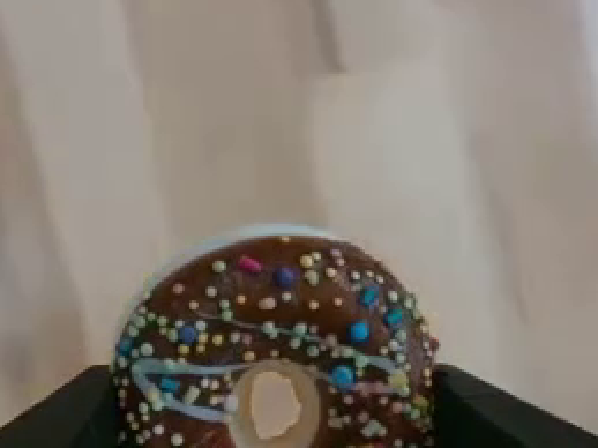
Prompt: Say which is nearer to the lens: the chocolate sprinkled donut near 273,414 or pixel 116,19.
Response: chocolate sprinkled donut near 273,414

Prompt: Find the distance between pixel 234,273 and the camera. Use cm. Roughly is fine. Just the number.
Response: 10

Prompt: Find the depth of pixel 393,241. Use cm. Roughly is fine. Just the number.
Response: 22

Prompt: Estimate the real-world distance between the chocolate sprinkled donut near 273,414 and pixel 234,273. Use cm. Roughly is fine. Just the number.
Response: 2

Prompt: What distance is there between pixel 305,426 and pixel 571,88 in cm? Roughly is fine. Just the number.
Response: 17

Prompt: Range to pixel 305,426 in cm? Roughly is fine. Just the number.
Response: 10

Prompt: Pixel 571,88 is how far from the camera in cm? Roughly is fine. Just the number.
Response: 23

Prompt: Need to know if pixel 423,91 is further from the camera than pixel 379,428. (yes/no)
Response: Yes.

